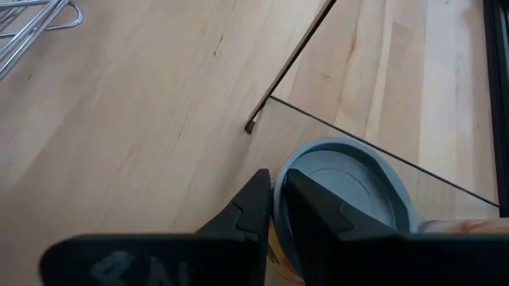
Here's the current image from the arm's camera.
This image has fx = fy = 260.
Operator: Is the gripper pointing at the short can located at (350, 187) tightly enough, meaning within 2 centimetres?
[a] No
[b] Yes
Robot: [a] No
